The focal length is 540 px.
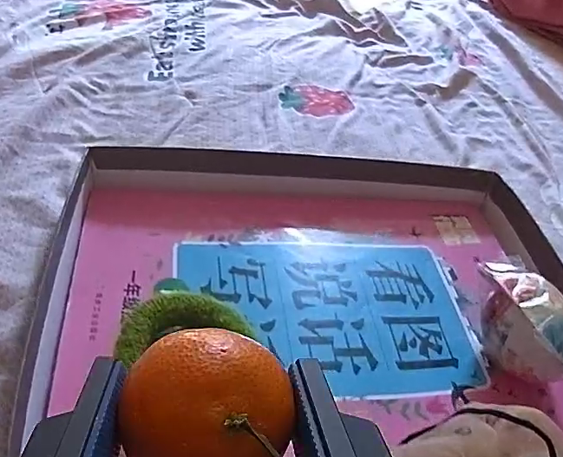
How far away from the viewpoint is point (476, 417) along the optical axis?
170 mm

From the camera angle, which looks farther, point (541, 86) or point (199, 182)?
point (541, 86)

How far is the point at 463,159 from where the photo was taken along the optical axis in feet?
1.50

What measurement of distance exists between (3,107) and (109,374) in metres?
0.35

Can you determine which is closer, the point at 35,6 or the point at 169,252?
the point at 169,252

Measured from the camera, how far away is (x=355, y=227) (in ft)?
1.16

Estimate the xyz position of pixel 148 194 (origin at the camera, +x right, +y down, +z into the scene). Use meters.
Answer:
(-0.087, -0.022, 0.345)

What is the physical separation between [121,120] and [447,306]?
0.924 feet

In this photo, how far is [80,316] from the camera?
0.26m

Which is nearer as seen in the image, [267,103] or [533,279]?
[533,279]

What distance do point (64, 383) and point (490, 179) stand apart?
32.5 centimetres

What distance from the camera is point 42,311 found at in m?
0.23

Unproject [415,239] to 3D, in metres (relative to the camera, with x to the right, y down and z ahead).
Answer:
(0.091, 0.007, 0.356)

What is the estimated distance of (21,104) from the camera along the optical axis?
38.7cm

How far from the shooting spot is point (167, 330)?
25.0 cm

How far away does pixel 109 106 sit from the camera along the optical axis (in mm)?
418

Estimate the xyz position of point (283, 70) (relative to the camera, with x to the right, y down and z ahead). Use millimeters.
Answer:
(4, -155, 514)

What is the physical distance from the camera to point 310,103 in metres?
0.48

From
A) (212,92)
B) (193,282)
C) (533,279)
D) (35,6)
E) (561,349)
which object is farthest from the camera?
(35,6)

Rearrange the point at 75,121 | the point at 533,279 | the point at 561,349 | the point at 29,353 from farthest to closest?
the point at 75,121
the point at 533,279
the point at 561,349
the point at 29,353

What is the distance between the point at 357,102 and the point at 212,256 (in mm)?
260

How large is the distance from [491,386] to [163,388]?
22.4cm

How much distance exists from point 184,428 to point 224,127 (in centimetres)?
35.5
